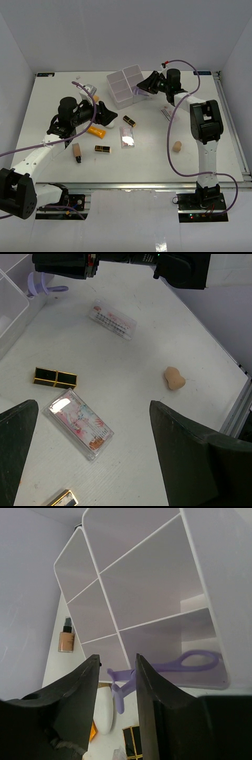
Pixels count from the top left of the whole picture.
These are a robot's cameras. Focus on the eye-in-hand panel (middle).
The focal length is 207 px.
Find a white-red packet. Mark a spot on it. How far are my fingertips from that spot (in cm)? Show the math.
Where the fingertips would meet: pixel (92, 405), depth ≈ 14.9 cm
White-red packet: pixel (113, 319), depth ≈ 50.4 cm
Forward = object depth - fingertip depth = 50.4 - 14.9 = 35.5 cm
Right of the fingertips ≈ 3.7 cm
Down from the fingertips ≈ -17.0 cm
Straight-line distance = √(forward² + right² + down²) = √(35.5² + 3.7² + (-17.0)²) = 39.5 cm
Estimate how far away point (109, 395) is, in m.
0.41
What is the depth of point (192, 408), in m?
0.49
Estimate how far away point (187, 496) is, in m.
0.09
